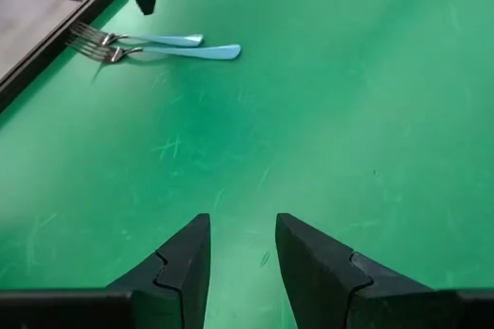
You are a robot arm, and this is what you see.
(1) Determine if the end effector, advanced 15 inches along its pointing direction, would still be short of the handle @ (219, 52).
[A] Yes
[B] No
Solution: B
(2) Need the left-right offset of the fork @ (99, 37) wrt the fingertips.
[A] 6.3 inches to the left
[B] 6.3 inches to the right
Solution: A
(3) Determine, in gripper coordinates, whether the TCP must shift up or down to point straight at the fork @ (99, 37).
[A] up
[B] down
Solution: A
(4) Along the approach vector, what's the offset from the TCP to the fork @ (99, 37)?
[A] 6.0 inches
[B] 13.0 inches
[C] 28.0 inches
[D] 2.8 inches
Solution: B
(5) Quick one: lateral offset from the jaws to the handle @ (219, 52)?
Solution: 0.3 inches to the left
